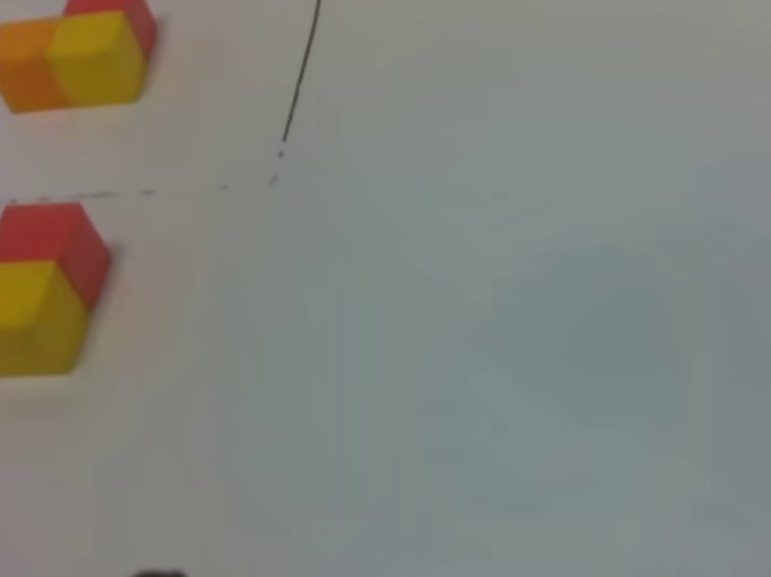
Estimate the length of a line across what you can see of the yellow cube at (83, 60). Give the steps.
Physical size ~ 5.2 cm
Edges: (50, 64), (141, 54)
Size in pixels = sqrt((141 - 50)**2 + (64 - 54)**2) = 92 px
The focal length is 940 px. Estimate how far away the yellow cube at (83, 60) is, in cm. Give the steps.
Distance = focal length * physical size / size in pixels = 940 * 5.2 / 92 = 53.1 cm
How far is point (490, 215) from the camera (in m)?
0.483
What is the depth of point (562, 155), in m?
0.504
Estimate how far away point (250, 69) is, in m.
0.575
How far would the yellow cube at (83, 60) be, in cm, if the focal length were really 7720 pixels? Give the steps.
Distance = focal length * physical size / size in pixels = 7720 * 5.2 / 92 = 436.3 cm
